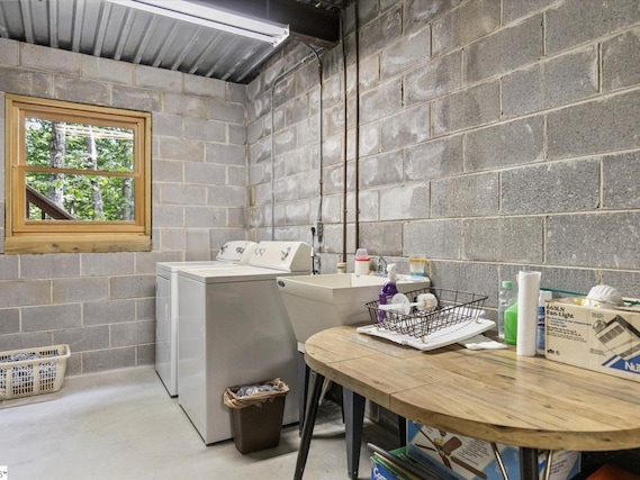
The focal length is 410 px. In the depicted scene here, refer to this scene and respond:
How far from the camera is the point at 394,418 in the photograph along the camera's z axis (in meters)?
2.30

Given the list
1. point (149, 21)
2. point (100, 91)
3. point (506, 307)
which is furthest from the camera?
point (100, 91)

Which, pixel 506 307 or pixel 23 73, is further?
pixel 23 73

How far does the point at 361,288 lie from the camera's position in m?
1.76

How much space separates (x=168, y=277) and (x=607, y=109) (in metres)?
2.74

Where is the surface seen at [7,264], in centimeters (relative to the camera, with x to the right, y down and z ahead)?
(-236, 19, 315)

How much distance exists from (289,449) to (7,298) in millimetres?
2470

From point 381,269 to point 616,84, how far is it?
1.37 m

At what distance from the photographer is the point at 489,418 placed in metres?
0.83

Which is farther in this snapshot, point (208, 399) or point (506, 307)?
point (208, 399)

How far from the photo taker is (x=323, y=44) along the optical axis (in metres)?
2.73

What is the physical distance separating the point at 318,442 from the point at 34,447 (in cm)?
155

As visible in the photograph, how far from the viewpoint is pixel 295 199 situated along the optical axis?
3.28 meters

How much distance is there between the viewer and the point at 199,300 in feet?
7.67

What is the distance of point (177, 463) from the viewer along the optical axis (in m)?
2.11

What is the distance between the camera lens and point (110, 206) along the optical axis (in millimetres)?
3586

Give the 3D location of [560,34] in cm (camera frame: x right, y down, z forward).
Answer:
(89, -77, 153)

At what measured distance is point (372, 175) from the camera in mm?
2491

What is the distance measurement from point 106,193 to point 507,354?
3.41 m

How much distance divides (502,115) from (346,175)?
1.13m

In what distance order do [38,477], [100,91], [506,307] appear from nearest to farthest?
[506,307]
[38,477]
[100,91]

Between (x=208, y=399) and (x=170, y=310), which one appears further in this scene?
(x=170, y=310)

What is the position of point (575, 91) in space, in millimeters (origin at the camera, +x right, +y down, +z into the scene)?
(928, -539, 1495)
